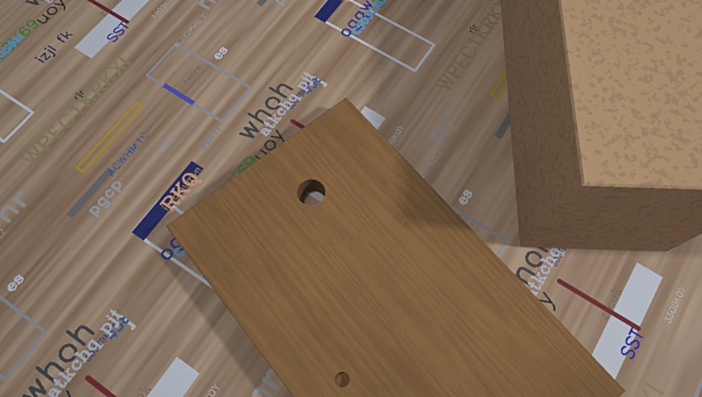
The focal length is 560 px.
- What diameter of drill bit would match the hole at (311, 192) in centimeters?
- 1.4 cm
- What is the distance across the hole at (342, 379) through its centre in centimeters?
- 0.6 cm
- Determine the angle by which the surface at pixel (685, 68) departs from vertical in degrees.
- 90 deg
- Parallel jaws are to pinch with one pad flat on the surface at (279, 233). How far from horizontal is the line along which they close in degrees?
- 90 deg
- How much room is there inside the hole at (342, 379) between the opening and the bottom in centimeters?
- 0.4 cm
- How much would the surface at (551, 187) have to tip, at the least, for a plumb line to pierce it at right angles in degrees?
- 90 deg
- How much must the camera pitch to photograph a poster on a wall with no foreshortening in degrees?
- 69 deg
